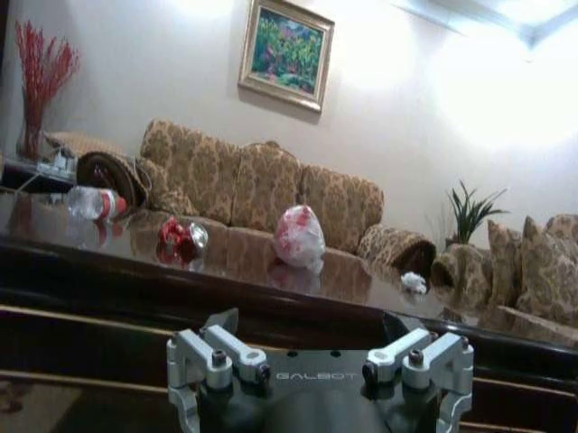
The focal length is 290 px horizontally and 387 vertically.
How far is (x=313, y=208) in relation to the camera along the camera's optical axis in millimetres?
2456

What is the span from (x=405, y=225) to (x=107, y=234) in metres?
2.900

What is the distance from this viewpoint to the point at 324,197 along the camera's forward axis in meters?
2.585

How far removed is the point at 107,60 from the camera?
8.288ft

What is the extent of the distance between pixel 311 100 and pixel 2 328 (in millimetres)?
2644

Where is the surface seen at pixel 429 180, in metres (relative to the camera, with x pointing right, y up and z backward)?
(1.472, 0.325, -3.161)

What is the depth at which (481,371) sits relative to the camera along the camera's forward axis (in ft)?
2.540

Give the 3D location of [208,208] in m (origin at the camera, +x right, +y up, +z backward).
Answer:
(-0.682, 0.074, -2.369)

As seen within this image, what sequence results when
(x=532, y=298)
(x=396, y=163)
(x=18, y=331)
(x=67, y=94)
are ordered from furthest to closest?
1. (x=396, y=163)
2. (x=67, y=94)
3. (x=532, y=298)
4. (x=18, y=331)

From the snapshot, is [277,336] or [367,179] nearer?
[277,336]

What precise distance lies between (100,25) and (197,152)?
121.2 cm

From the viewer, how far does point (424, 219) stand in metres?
3.168

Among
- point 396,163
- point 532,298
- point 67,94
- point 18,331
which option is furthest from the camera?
point 396,163

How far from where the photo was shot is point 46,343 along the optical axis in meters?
0.578

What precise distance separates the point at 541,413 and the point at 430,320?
45.8 centimetres

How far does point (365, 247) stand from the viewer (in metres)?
2.466

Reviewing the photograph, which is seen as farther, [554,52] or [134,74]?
[554,52]

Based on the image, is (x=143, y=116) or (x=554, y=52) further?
(x=554, y=52)

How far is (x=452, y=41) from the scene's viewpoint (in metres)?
3.141

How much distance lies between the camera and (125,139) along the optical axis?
8.480 ft

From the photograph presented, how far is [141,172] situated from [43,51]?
1.324m

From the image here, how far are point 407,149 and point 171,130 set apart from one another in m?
2.315

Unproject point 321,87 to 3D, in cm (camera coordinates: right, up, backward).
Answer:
(27.7, 97.9, -287.7)
